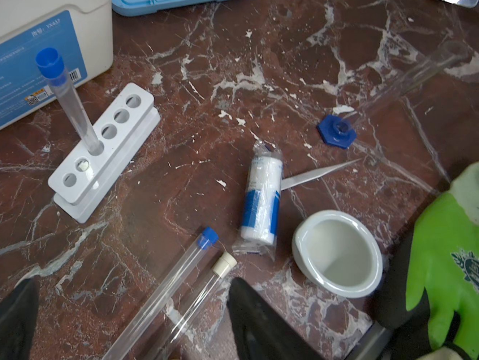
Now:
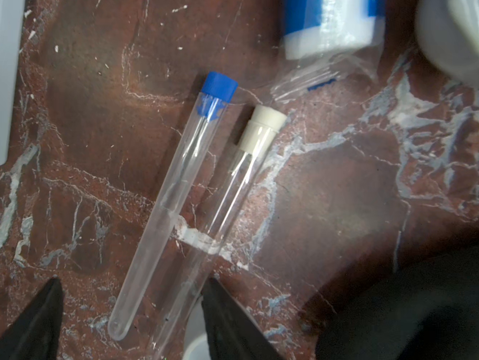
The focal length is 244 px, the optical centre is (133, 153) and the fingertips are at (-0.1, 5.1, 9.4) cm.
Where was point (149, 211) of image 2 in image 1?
[154, 288]
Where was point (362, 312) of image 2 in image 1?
out of view
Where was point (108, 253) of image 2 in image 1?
[119, 307]
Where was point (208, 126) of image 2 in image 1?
[199, 252]
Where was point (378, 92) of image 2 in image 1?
[278, 271]
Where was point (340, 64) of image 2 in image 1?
[261, 247]
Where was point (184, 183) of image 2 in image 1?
[179, 279]
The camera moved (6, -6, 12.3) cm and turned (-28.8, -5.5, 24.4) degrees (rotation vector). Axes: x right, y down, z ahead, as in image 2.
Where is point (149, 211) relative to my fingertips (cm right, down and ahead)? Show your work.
In image 1: (154, 288)
Lens distortion: small, but non-square pixels can throw off triangulation
Depth ≈ 14.8 cm
Right of the camera ≈ 1.0 cm
Down from the camera ≈ 3.3 cm
From the fingertips = (right, down, depth) - fingertips = (1.0, 3.3, 14.8) - (-0.1, 5.1, 9.4) = (1.1, -1.8, 5.4) cm
Is that point where the fingertips would close? no
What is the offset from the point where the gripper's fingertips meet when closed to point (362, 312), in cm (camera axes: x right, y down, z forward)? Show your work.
In image 1: out of view, so can't triangulate
Depth ≈ 12.1 cm
Right of the camera ≈ 11.4 cm
Down from the camera ≈ 7.4 cm
From the fingertips = (right, down, depth) - fingertips = (11.4, 7.4, 12.1) - (-0.1, 5.1, 9.4) = (11.5, 2.3, 2.7) cm
Is that point where the fingertips would close? no
